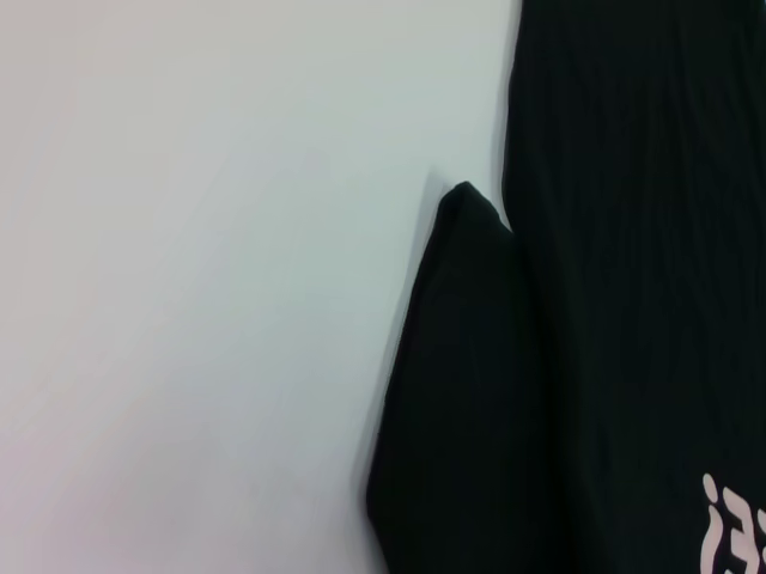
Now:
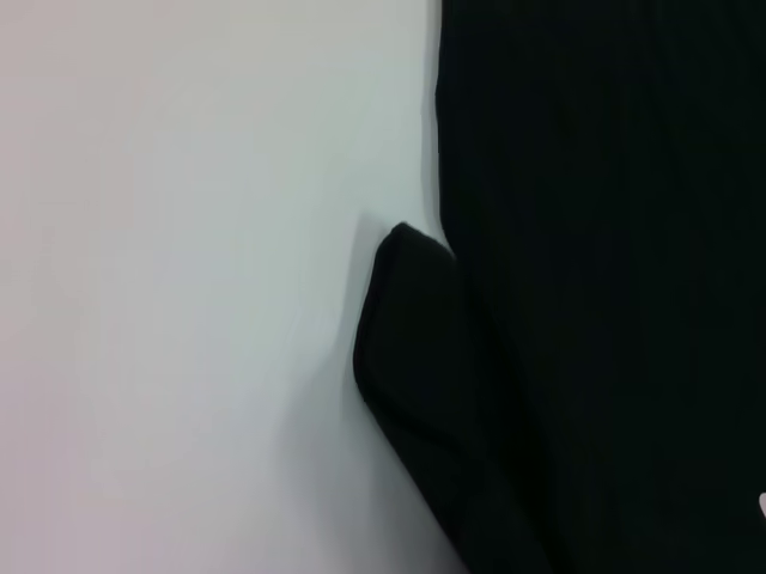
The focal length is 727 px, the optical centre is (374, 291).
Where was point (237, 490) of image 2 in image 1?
[327, 366]
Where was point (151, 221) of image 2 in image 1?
[284, 133]
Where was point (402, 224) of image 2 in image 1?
[466, 182]
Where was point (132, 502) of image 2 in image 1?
[254, 355]
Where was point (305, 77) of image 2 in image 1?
[406, 39]
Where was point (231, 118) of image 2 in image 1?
[349, 61]
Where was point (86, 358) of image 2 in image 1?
[231, 232]
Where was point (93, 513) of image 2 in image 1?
[227, 356]
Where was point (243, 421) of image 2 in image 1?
[335, 313]
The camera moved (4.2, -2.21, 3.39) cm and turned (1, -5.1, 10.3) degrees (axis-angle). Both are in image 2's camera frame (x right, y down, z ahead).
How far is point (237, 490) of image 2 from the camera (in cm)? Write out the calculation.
Match in image 1: (327, 366)
Lens distortion: small
Corrected for the turn = (327, 366) rotated by (-1, 5.1, -10.3) degrees = (407, 380)
Disparity in x = 407 - 237 = 170 px
Pixels from centre = 407 - 374 = 33 px
Depth = (focal length * move right - pixels from centre * move ahead) / disparity = (727 * 4.2 - 33 * 3.39) / 170 = (3053.4 - 111.87) / 170 = 2941.53 / 170 = 17.3 cm
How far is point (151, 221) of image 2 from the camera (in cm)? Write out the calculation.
Match in image 1: (284, 133)
Lens distortion: small
Corrected for the turn = (284, 133) rotated by (-1, 5.1, -10.3) degrees = (324, 160)
Disparity in x = 324 - 151 = 173 px
Pixels from centre = 324 - 374 = -50 px
Depth = (focal length * move right - pixels from centre * move ahead) / disparity = (727 * 4.2 - (-50) * 3.39) / 173 = (3053.4 - (-169.5)) / 173 = 3222.9 / 173 = 18.6 cm
